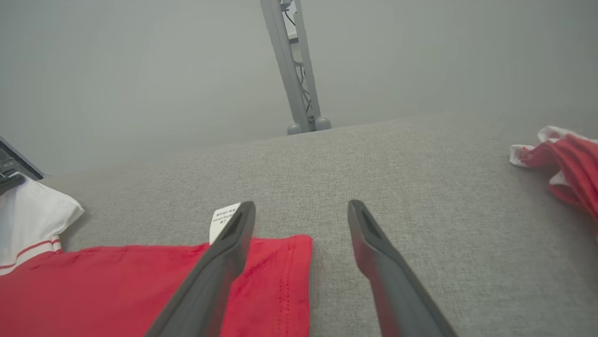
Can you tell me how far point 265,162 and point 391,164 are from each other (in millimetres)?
138

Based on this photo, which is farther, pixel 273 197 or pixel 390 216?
pixel 273 197

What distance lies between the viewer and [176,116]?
2.026ft

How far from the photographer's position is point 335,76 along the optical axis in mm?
519

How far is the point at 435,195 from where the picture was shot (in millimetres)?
178

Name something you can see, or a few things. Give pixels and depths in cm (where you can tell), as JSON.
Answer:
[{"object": "grey post", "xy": [299, 70], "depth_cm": 52.6}, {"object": "white label", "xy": [224, 219]}]

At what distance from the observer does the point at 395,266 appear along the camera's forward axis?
0.234 feet

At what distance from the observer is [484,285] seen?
126mm

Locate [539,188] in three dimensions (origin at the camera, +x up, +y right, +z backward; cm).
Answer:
(-0.2, 17.6, -16.2)

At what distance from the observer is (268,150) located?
29.7 centimetres

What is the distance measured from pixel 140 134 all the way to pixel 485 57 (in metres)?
0.877

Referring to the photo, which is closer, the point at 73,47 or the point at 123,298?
the point at 123,298

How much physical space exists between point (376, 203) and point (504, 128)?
168 mm

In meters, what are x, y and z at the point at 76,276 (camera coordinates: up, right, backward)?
(-0.078, -0.193, -0.192)

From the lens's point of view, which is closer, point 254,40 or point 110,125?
point 254,40

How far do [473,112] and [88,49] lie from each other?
78.9 centimetres

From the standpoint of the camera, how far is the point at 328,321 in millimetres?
129

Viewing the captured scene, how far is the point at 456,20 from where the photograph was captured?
418 mm
